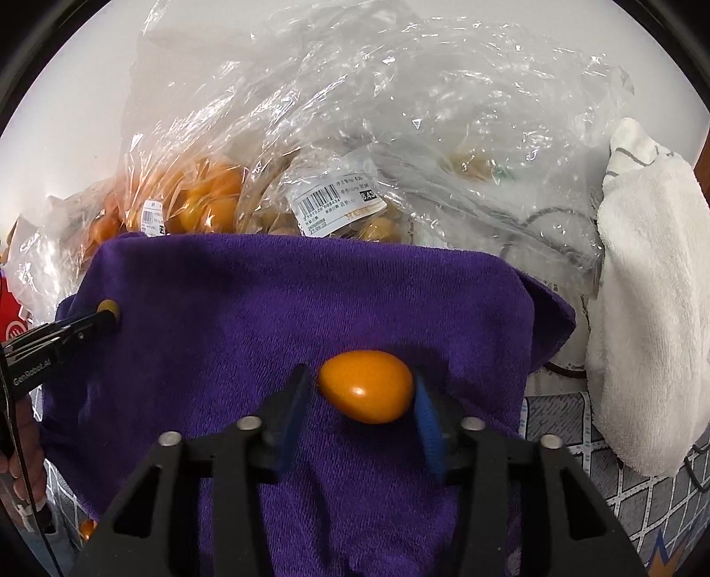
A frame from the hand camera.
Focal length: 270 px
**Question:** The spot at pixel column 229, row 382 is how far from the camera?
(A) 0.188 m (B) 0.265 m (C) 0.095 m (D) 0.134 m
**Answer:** (D) 0.134 m

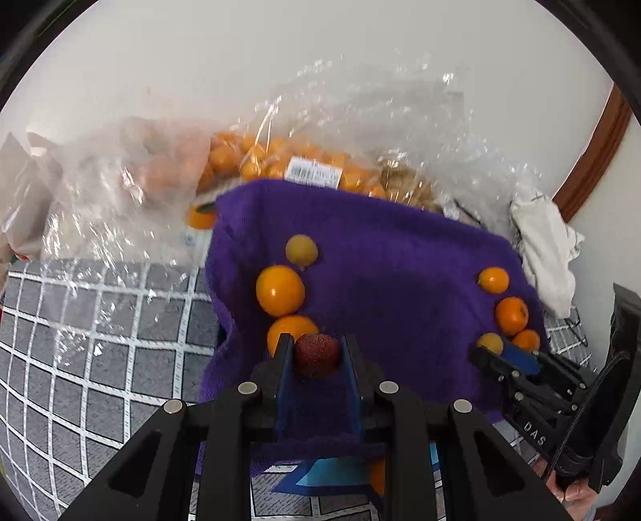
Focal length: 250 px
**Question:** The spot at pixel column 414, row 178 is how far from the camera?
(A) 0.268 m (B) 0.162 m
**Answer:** (A) 0.268 m

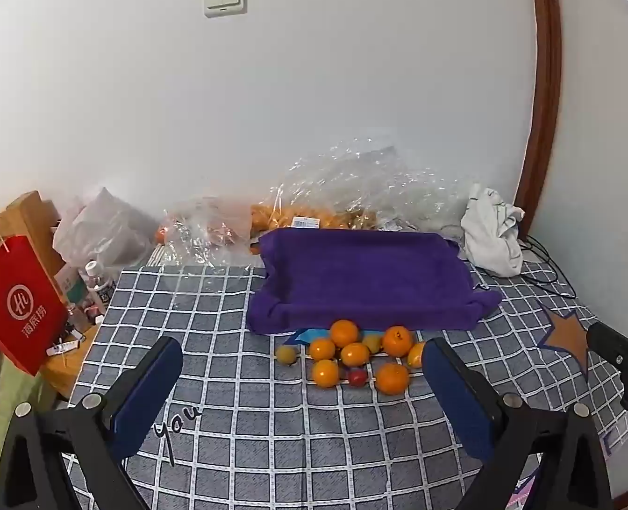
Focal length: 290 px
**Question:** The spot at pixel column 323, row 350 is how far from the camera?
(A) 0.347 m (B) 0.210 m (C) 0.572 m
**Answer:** (A) 0.347 m

